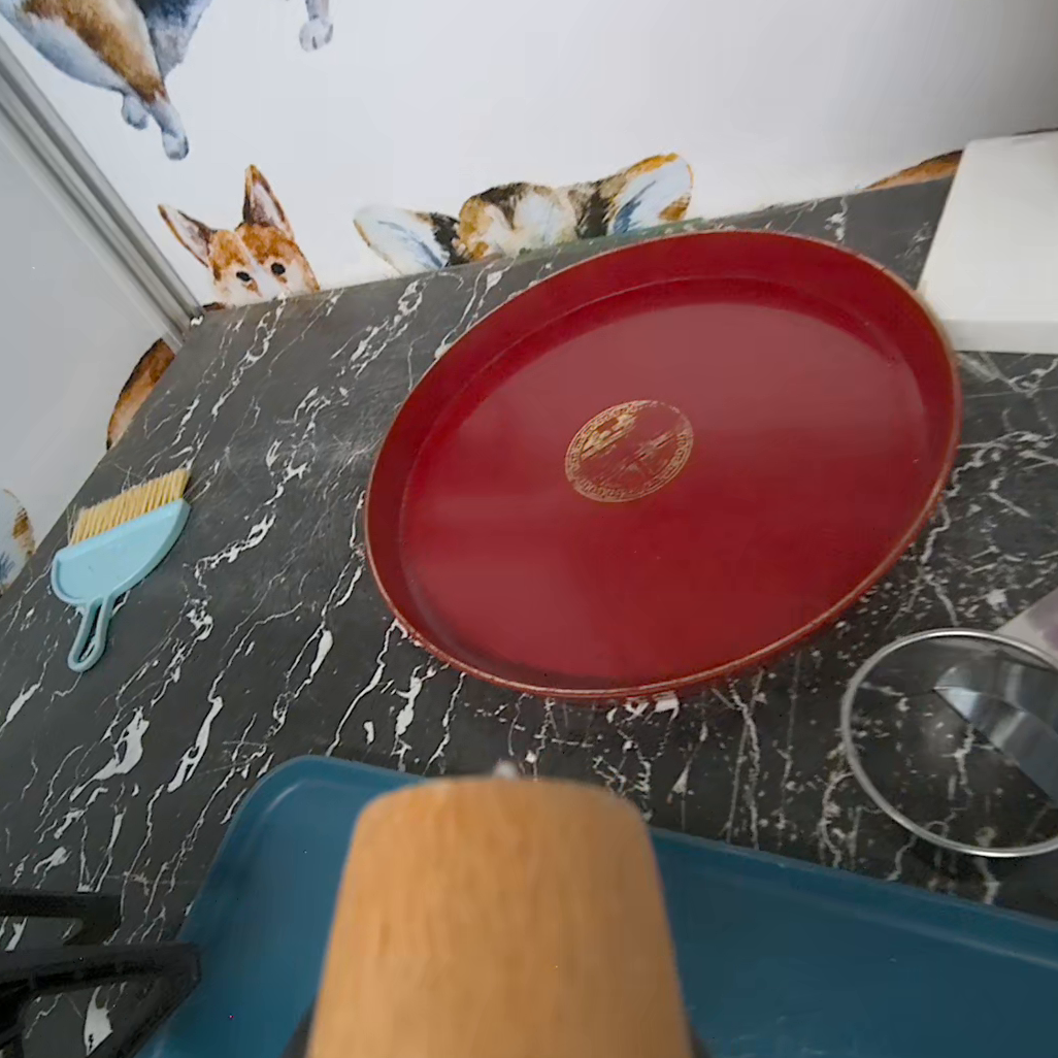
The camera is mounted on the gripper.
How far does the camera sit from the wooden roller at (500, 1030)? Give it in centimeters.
6.3 cm
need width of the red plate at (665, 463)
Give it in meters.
0.298 m
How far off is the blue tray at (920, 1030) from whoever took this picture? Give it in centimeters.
20.5 cm
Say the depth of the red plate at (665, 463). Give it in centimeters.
37.1 cm
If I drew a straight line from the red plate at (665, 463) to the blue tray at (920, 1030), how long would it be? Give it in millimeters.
246 mm
